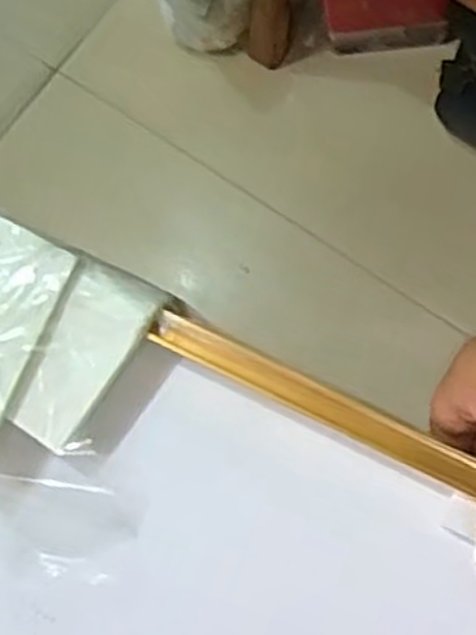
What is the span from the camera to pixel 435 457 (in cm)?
39.4

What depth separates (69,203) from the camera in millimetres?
1288

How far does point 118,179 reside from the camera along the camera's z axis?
1307 mm

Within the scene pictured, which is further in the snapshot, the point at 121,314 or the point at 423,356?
the point at 423,356

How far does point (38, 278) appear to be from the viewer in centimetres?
42.6

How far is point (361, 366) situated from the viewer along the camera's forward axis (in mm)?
1241

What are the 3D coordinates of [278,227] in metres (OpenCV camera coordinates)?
(0.057, -0.126, 1.256)

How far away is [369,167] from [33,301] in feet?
2.914

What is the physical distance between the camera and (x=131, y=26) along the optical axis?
143.3cm

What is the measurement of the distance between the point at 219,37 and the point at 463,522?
1.018 meters

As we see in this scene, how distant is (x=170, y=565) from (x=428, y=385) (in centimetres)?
84.8

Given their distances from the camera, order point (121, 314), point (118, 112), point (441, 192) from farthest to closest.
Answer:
1. point (118, 112)
2. point (441, 192)
3. point (121, 314)

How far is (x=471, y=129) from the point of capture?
1192mm

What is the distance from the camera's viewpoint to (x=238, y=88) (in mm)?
1346

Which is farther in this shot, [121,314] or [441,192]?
[441,192]

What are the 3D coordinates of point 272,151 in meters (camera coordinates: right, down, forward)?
(0.051, -0.240, 1.284)

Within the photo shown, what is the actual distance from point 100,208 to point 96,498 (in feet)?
2.969

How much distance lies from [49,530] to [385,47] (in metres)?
1.058

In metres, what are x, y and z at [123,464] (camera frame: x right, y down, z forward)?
(-0.050, 0.065, 0.427)

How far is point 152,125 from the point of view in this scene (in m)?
1.345

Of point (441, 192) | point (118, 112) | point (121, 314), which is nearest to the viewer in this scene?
point (121, 314)

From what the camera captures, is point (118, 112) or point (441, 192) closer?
point (441, 192)

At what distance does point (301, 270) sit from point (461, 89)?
33.3 cm
